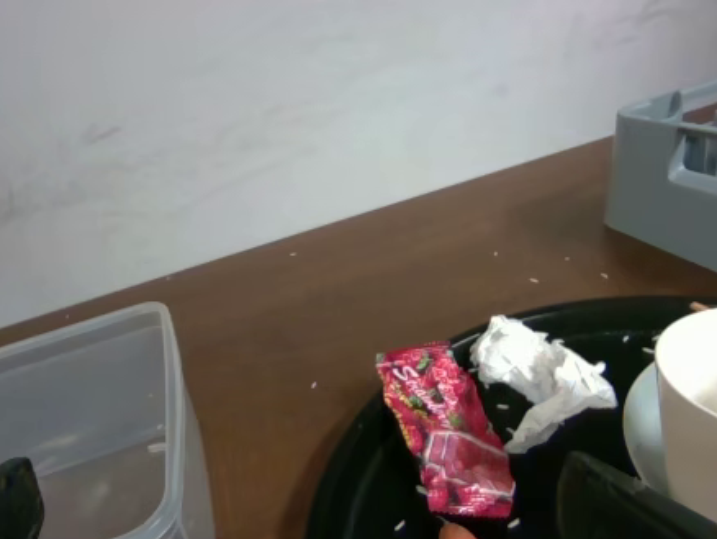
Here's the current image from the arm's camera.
Were the red snack wrapper at (447, 430) moved across to the gripper's other side, would it appear left of the gripper in the image?

Yes.

If the red snack wrapper at (447, 430) slid straight away from the gripper, which way would it move across this image, left or right?

Right.

